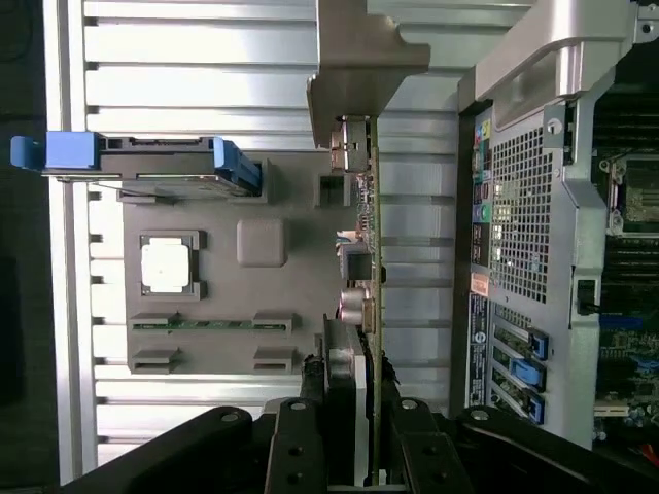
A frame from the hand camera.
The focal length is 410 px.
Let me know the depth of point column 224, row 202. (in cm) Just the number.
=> 37.3
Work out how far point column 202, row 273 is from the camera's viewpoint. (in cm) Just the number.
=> 37.6
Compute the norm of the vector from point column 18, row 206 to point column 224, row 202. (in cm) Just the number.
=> 126.0
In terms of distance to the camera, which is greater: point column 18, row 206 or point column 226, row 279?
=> point column 18, row 206
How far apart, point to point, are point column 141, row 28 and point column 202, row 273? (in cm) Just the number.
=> 23.4
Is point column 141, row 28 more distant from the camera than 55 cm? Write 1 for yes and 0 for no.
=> 0
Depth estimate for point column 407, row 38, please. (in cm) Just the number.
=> 37.1
